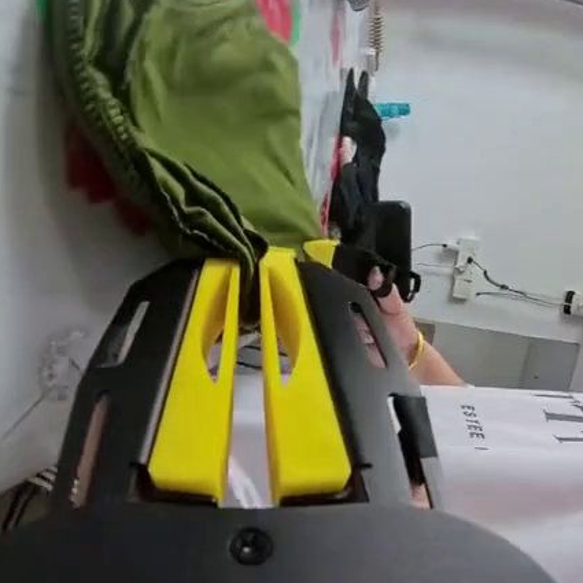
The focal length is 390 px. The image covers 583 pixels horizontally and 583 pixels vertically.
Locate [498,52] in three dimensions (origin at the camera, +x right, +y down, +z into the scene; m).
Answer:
(1.137, -1.226, 1.657)

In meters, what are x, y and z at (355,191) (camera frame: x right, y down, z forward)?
(0.191, -0.289, 1.099)

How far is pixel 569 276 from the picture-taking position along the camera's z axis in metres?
1.752

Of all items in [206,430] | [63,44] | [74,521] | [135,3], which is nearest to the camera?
[74,521]

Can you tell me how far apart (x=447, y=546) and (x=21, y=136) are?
6.45 inches

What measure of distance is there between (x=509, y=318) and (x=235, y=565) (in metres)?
2.138

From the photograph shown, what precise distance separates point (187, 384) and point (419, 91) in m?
2.135

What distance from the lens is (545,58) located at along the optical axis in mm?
1596

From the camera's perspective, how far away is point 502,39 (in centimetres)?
163.3

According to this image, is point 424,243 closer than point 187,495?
No

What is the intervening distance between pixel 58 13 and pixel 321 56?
2.013 ft

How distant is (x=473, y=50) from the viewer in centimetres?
168.7

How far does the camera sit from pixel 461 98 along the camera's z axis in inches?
69.04

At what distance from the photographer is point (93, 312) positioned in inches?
6.53

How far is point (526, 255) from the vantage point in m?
1.790

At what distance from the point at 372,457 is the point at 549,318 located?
7.222 ft

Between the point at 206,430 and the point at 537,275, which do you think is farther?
the point at 537,275

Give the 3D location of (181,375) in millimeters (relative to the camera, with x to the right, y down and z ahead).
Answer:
(-23, 18, 80)

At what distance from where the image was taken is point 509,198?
177.1 cm

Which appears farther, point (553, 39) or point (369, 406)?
point (553, 39)

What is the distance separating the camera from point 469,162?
1.795 meters

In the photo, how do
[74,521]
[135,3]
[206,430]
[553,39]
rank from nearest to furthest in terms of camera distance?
[74,521] → [206,430] → [135,3] → [553,39]

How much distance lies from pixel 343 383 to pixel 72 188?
0.433ft
